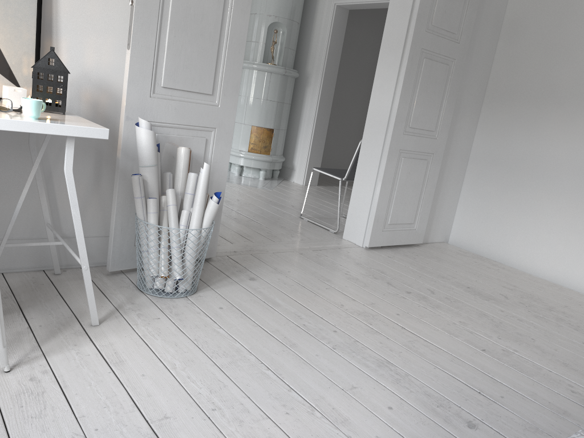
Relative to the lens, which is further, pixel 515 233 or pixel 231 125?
pixel 515 233

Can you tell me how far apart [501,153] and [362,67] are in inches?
147

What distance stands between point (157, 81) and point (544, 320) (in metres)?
2.50

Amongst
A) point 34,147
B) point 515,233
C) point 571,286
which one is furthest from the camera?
point 515,233

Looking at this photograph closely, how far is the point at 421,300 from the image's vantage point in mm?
2907

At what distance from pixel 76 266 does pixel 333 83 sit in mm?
4346

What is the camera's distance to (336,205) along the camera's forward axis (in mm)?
5376

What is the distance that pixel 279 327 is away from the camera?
2259 mm

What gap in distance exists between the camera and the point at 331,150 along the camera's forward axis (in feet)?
24.6

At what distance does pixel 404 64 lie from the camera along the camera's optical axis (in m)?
3.51

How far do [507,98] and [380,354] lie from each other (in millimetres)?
2853

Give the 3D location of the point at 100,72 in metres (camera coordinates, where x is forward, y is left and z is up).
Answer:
(2.35, 0.89, 0.67)

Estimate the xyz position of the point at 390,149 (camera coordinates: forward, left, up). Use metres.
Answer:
(3.64, -0.71, 0.49)

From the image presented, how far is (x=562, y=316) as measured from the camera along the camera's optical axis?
3066mm

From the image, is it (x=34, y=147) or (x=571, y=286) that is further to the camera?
(x=571, y=286)

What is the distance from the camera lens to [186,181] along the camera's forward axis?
8.32ft

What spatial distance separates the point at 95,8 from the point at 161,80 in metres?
0.41

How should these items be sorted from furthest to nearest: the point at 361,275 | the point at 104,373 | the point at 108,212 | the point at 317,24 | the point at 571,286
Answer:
the point at 317,24 → the point at 571,286 → the point at 361,275 → the point at 108,212 → the point at 104,373

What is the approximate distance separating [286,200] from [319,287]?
240 centimetres

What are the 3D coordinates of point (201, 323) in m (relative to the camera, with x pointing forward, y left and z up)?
(2.16, 0.39, -0.46)

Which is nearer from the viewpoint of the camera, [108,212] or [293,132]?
[108,212]

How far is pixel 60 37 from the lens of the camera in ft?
7.24

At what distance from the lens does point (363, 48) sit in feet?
24.1
